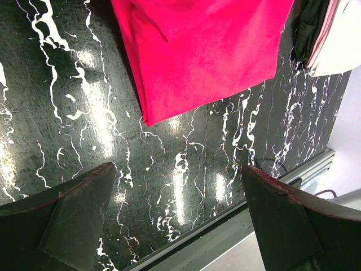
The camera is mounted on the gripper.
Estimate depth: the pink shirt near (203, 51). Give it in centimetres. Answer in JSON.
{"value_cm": 26.8}
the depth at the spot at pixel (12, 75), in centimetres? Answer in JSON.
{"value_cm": 20.2}
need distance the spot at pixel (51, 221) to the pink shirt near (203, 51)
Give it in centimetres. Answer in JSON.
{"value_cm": 24.6}
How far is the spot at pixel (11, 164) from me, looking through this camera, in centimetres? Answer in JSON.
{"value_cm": 23.0}
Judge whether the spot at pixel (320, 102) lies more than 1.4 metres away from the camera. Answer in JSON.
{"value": false}
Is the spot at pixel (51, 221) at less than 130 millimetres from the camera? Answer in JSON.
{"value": true}
